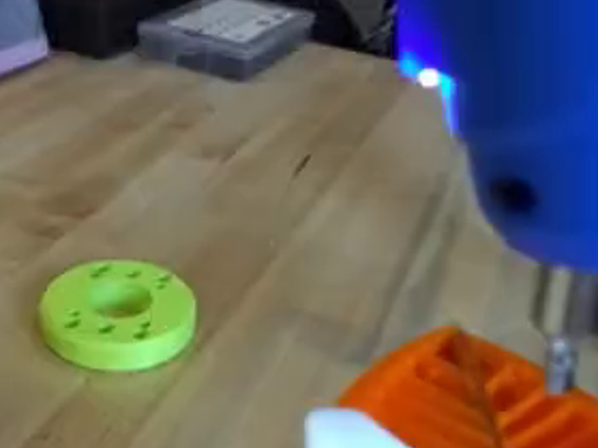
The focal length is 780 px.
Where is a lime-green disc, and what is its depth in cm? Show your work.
Location: (121, 307)
Edges: (39, 315), (196, 315)
Size in the image = 196 - 39 = 157 px
Actual size: about 8.7 cm
Depth = focal length * actual size / size in the image = 780 * 8.7 / 157 = 43.2 cm
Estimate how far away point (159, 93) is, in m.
0.766
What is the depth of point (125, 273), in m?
0.476
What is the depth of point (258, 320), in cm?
48.2
